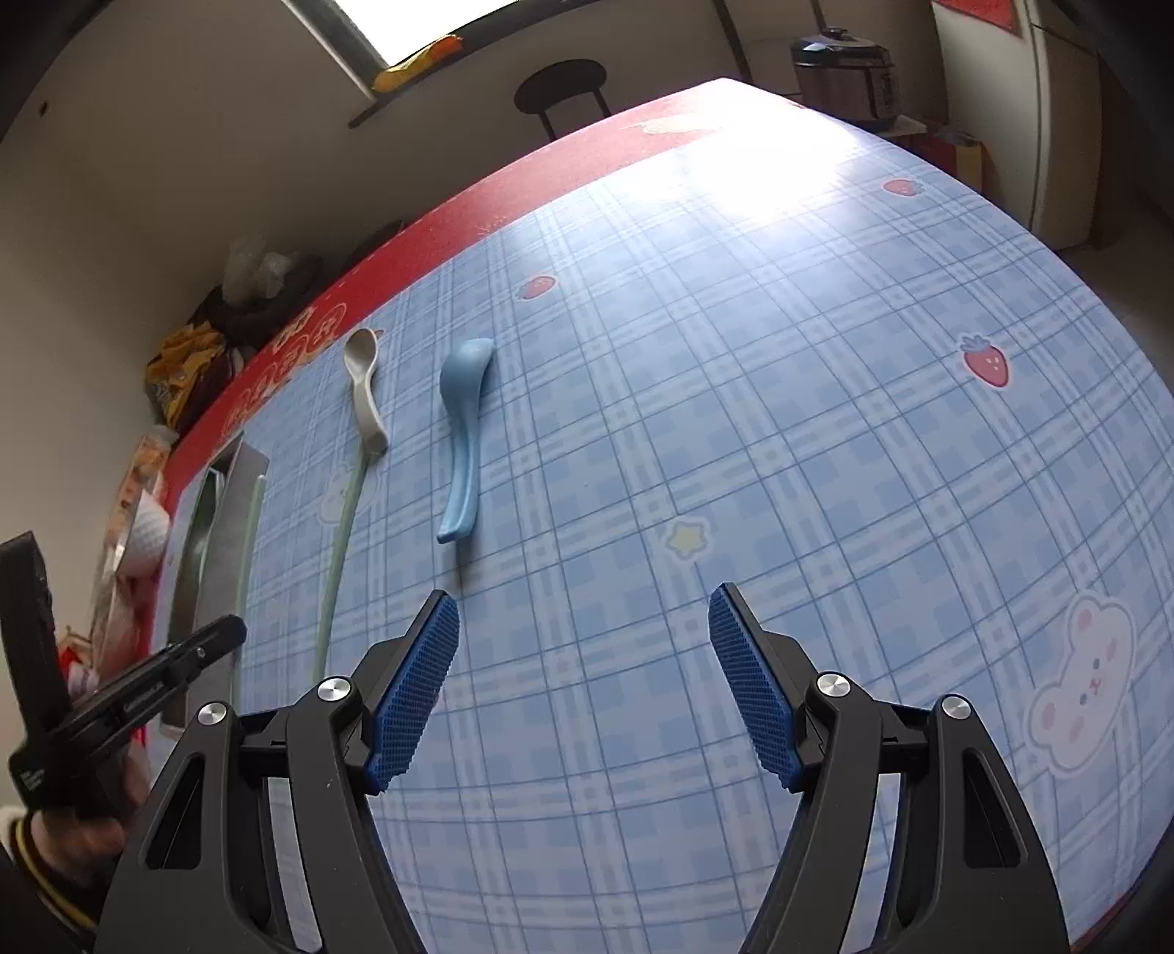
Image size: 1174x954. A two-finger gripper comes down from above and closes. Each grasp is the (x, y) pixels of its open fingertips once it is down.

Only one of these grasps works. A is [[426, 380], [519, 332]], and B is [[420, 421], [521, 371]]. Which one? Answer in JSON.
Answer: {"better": "B", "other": "slips"}

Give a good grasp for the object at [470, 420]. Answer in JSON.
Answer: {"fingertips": [[424, 431], [517, 383]]}

